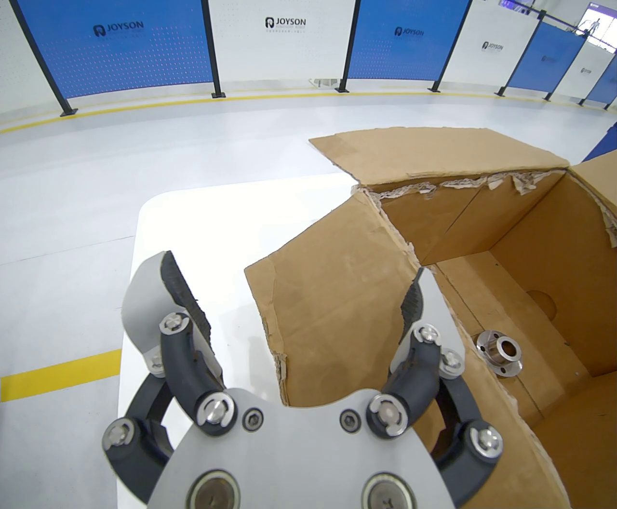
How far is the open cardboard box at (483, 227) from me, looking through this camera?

Estimated at 29.9 centimeters.

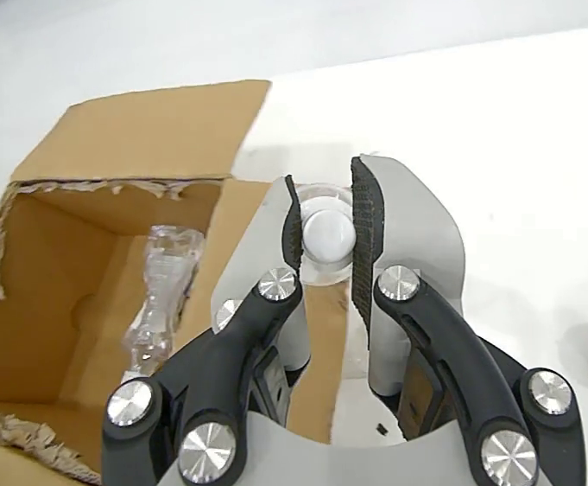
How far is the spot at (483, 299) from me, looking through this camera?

Estimated at 37.6 centimeters.

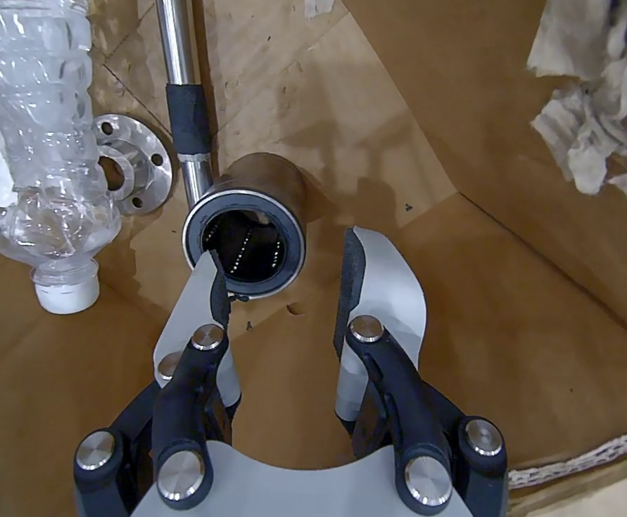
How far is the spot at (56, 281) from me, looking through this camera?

Estimated at 17.1 centimeters.

